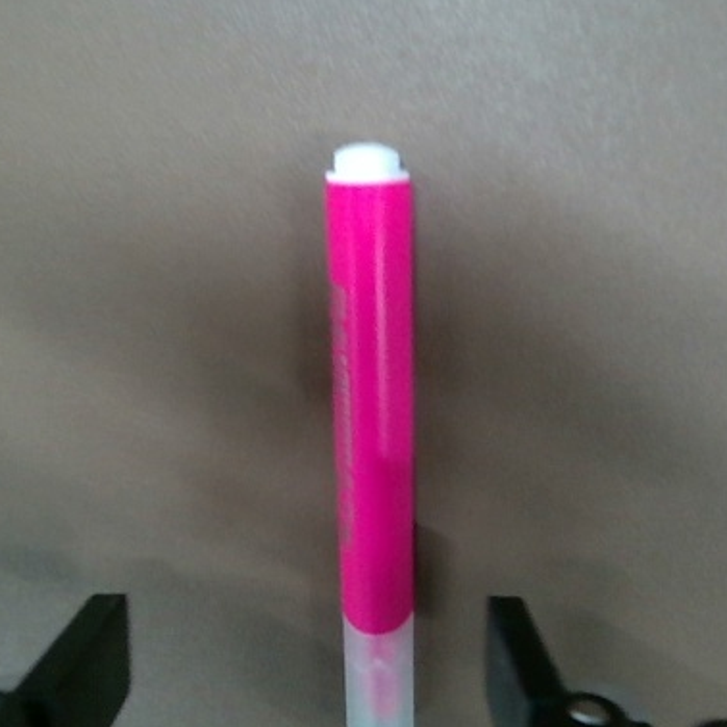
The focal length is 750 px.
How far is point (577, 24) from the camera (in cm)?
13.2
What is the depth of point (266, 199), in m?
0.15
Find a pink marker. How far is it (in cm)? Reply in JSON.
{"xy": [368, 179], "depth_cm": 12.6}
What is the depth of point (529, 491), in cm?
15.7
